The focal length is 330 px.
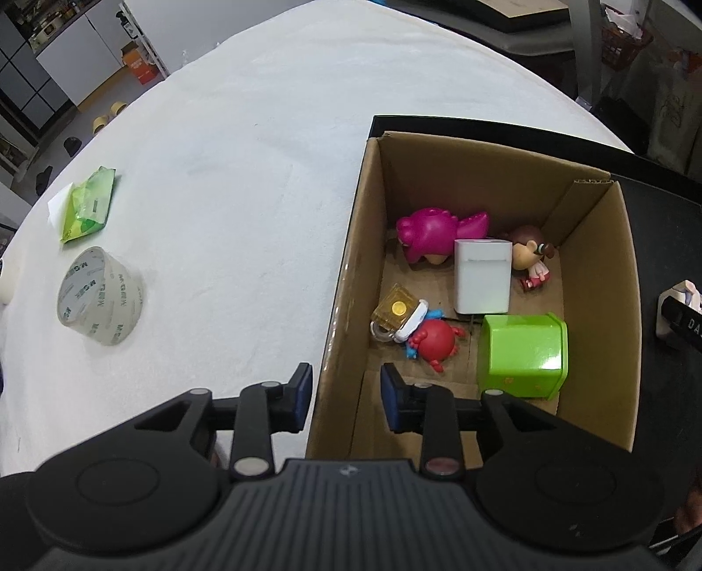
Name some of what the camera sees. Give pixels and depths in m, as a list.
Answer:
- box [347,281]: 0.147 m

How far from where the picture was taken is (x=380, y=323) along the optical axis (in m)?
0.203

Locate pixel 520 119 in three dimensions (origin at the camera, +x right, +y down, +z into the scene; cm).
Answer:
(18.3, -18.3, 27.3)

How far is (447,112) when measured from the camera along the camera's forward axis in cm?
29.1

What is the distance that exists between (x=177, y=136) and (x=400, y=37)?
346mm

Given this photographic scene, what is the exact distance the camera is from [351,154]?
29.0 centimetres

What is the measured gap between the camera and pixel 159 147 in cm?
36.9

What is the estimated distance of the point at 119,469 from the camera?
0.159ft

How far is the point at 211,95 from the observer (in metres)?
0.388

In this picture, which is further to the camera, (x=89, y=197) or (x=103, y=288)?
(x=89, y=197)

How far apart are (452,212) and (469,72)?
0.808 feet

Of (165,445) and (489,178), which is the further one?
(489,178)

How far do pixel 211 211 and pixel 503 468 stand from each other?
319 mm

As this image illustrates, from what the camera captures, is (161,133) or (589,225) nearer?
(589,225)

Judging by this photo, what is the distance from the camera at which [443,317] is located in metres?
0.218

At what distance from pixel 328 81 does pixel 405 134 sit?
256 mm

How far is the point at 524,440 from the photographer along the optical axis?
2.51 inches

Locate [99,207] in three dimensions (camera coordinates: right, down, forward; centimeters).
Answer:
(-33.4, -11.6, 33.7)
